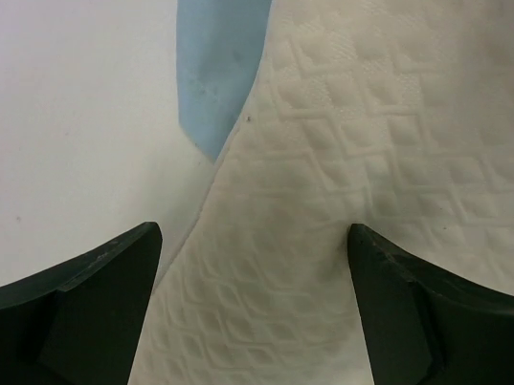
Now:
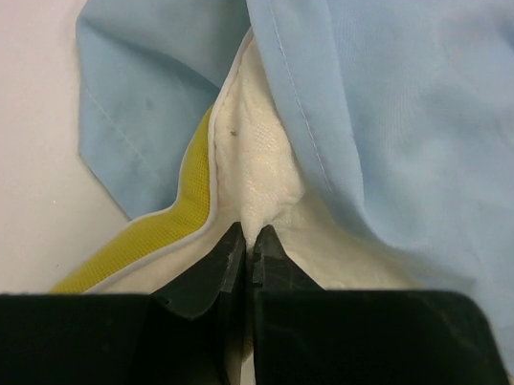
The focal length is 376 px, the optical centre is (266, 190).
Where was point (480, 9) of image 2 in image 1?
out of view
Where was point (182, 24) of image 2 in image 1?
out of view
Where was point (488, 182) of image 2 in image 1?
out of view
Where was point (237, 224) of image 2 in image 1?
moved
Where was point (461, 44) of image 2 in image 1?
out of view
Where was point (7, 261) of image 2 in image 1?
[152, 161]
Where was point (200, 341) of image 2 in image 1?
on the gripper
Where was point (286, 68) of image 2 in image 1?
out of view
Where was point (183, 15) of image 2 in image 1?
out of view
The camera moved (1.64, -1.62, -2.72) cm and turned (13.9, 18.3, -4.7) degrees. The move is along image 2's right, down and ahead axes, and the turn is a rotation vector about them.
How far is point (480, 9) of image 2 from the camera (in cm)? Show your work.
Match in image 1: out of view, so can't triangulate
Depth by eye ≈ 21.5 cm
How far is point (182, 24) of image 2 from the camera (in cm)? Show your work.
Match in image 1: out of view, so can't triangulate
Depth by eye ≈ 21.4 cm
